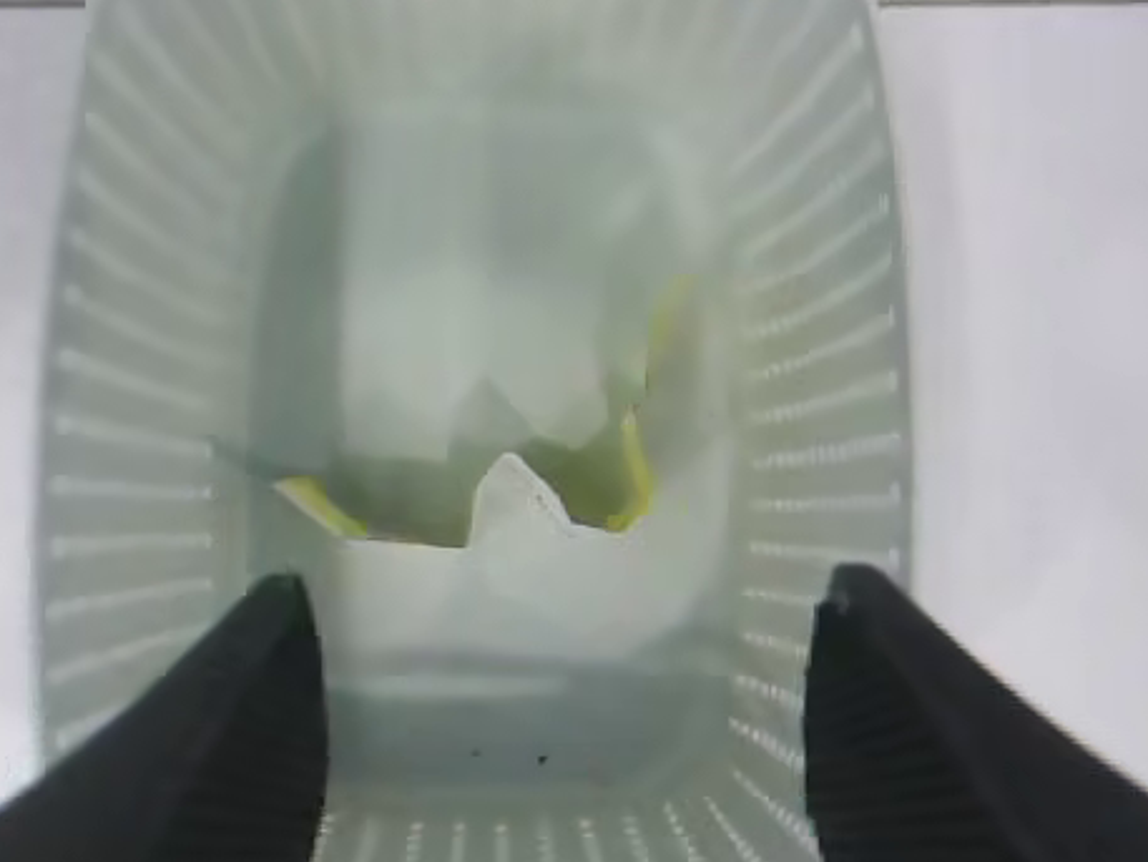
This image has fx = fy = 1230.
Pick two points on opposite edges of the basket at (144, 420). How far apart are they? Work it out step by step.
True span ≈ 15.9 cm
Edge pixels: (43, 404), (908, 404)
Span in pixels = 908 - 43 = 865 px
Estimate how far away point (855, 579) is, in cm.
11.3
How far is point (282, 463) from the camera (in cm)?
30.0
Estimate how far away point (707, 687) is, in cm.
29.9
